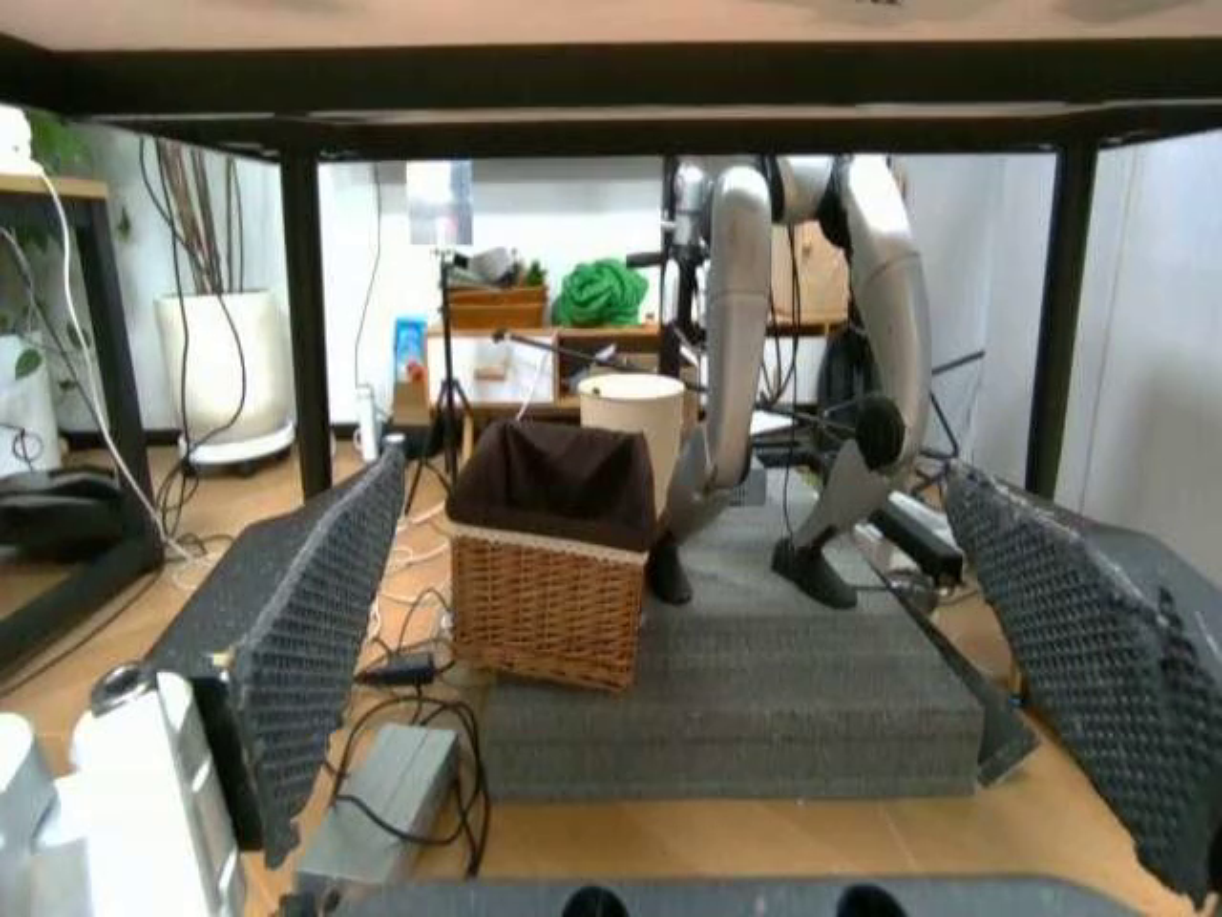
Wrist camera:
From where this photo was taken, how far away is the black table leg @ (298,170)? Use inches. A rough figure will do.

33 in or so.

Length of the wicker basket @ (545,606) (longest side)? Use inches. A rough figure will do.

around 11 in

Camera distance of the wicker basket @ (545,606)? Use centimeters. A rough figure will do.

About 96 cm from the camera.

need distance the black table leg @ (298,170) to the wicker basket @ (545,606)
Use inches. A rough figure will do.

Roughly 23 in.

